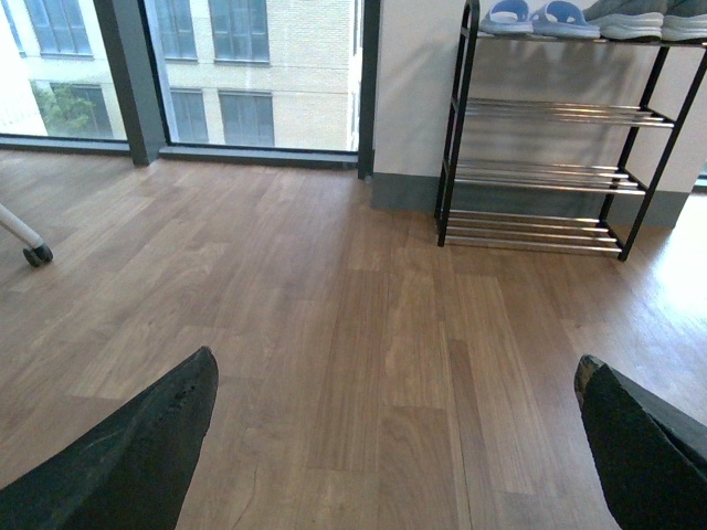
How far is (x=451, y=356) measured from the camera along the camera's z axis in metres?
0.816

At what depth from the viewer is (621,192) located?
1218 millimetres

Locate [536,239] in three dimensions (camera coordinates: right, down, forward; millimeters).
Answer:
(516, -92, 1237)

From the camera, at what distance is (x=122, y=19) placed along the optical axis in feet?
5.042

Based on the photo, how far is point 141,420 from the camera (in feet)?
0.244

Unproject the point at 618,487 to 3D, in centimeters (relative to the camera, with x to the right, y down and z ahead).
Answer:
(5.1, 4.1, 8.3)

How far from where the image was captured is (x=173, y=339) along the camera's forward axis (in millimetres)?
836

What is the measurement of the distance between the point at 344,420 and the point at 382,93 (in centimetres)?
93.5

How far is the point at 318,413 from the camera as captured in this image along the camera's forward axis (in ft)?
2.308

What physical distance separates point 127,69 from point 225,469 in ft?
5.045

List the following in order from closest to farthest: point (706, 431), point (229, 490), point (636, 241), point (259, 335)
point (706, 431) → point (229, 490) → point (259, 335) → point (636, 241)

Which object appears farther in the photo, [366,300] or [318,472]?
[366,300]

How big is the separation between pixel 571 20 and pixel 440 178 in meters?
0.515

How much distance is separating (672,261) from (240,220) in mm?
1177

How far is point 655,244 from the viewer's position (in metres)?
1.218

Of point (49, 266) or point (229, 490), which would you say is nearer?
point (229, 490)

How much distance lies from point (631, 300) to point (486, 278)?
1.048 feet

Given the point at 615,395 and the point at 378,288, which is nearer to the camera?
the point at 615,395

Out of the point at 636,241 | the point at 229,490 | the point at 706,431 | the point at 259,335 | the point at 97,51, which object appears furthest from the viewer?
the point at 97,51

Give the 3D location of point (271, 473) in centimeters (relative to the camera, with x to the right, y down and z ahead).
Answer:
(-11.5, 28.4, 61.7)

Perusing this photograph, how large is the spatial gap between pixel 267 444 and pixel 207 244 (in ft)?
2.140

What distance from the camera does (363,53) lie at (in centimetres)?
143.7

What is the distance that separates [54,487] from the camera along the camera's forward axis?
6.2 centimetres
